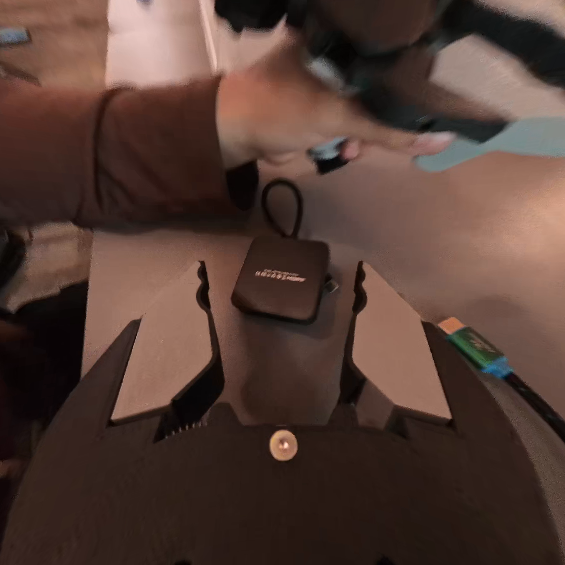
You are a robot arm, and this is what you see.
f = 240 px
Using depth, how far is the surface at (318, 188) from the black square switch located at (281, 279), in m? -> Best guess: 0.112 metres.
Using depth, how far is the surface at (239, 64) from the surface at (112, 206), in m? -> Best guess: 0.252 metres.
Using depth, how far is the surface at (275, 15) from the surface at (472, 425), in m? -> Best guess: 0.161 metres.
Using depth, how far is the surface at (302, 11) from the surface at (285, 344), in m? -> Best guess: 0.165 metres.
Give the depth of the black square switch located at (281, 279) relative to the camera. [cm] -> Around 16.4 centimetres.
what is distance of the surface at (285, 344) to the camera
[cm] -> Roughly 16.6 centimetres from the viewpoint.
